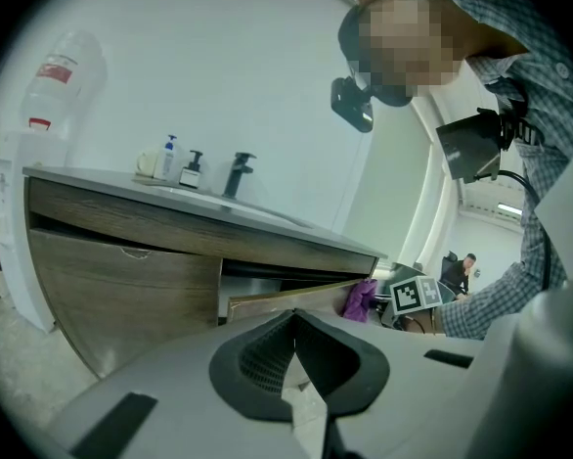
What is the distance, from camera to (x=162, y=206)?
0.490 feet

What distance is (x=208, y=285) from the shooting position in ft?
0.682

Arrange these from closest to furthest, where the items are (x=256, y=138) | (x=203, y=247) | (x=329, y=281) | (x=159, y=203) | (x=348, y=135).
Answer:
(x=159, y=203), (x=203, y=247), (x=329, y=281), (x=256, y=138), (x=348, y=135)

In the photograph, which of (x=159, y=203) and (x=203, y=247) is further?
(x=203, y=247)

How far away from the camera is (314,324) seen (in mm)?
78

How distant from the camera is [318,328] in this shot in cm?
7.2

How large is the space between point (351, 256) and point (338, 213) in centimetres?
61.9

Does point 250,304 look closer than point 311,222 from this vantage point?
Yes

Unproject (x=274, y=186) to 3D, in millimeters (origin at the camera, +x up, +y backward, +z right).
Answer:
(205, -686, -58)

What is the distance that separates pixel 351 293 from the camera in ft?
1.149

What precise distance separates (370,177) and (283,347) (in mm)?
1276

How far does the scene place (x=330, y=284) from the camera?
32.9cm

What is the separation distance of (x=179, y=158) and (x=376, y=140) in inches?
52.03

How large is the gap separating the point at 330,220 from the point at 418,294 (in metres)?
0.691

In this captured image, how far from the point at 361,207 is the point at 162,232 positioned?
121.6cm

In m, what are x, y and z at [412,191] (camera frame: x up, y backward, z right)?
(0.480, -1.459, 1.526)

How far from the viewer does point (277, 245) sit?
234 millimetres

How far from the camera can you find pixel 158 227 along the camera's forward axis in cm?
15.8

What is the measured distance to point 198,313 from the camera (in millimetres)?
209

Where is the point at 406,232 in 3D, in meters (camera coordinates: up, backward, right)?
(-0.026, -1.657, 1.597)

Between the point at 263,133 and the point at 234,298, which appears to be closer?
the point at 234,298

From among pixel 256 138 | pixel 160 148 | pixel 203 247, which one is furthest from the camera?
pixel 256 138

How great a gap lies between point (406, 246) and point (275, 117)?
2301mm
